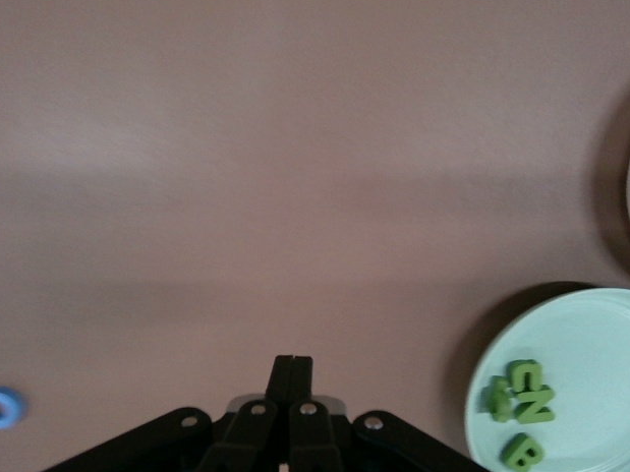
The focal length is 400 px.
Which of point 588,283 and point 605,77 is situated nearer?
point 605,77

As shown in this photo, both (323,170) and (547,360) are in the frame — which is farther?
(547,360)

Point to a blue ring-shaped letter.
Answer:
[2, 409]

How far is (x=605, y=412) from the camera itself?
323mm

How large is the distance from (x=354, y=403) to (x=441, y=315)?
101 millimetres

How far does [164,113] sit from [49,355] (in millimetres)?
210

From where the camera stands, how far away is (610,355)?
31.5cm

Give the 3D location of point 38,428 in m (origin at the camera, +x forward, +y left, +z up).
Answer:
(0.318, 0.225, -0.157)

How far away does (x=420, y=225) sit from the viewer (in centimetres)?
29.8

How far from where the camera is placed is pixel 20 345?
1.005 ft

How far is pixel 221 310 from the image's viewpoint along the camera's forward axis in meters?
0.31

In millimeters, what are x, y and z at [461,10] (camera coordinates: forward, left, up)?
(274, -102, 157)

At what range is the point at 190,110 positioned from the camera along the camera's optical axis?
28.1 centimetres

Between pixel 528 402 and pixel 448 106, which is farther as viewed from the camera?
pixel 528 402

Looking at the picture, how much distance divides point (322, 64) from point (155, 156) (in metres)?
0.14

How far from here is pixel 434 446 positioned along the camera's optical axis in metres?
0.10

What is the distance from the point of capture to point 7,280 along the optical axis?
0.978ft

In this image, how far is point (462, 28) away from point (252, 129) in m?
0.16
